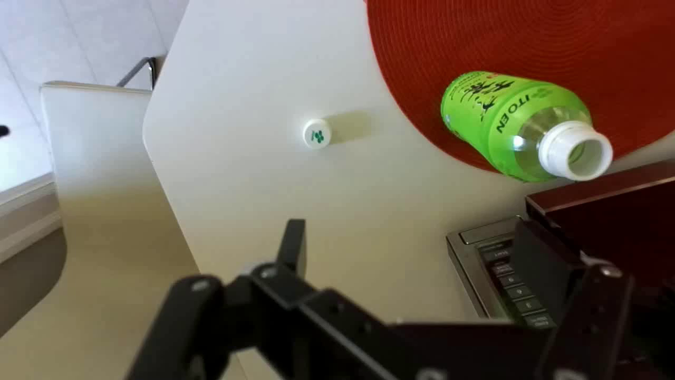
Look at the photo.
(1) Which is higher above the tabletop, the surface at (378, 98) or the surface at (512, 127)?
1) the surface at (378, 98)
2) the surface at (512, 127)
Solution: 2
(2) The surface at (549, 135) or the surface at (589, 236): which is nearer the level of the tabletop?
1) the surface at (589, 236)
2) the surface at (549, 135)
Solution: 1
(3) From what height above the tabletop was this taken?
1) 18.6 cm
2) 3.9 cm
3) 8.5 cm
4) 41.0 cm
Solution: 4
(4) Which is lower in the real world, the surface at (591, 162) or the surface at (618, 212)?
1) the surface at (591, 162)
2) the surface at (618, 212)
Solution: 2
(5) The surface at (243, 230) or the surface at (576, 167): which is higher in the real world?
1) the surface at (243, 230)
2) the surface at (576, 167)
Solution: 2
